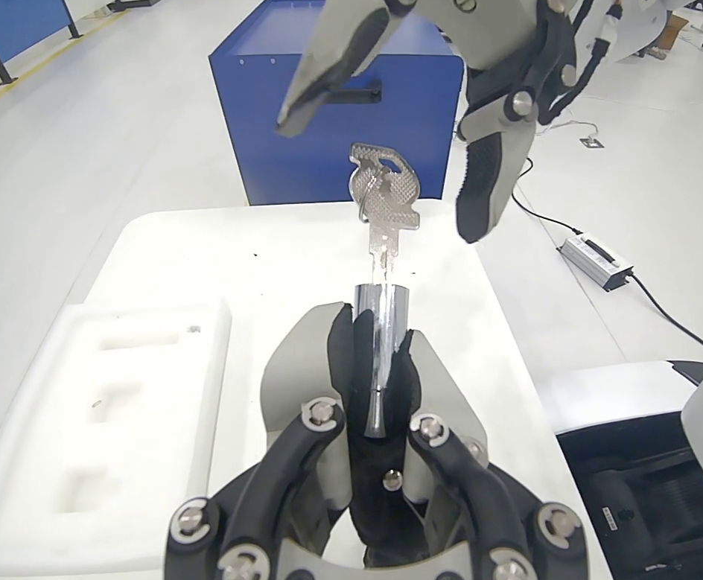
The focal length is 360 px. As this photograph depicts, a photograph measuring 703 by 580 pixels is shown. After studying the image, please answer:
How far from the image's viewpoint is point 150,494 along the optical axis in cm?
29.8

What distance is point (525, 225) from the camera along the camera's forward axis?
162.5 centimetres

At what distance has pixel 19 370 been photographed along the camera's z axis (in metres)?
1.153

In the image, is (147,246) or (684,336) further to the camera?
(684,336)

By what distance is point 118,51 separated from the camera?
12.248 ft

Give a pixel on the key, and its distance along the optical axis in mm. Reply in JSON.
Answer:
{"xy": [388, 195], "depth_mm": 147}

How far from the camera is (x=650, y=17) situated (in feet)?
0.590

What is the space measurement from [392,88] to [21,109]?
355.5 cm

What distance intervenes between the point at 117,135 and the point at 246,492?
2.894m

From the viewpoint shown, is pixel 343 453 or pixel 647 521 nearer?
pixel 343 453

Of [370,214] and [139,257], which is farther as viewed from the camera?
[139,257]

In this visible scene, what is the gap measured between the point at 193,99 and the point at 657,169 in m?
3.085

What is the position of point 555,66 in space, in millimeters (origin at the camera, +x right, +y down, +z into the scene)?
(75, -83, 133)

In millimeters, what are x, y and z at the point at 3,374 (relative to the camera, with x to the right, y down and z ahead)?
(-1141, 268, 1144)

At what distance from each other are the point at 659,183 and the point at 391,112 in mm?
2106

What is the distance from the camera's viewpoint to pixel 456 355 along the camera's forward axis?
17.28 inches

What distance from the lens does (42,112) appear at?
9.036 feet

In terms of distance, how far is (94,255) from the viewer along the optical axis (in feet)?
5.063

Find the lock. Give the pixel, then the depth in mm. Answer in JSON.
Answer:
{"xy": [382, 354], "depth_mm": 111}
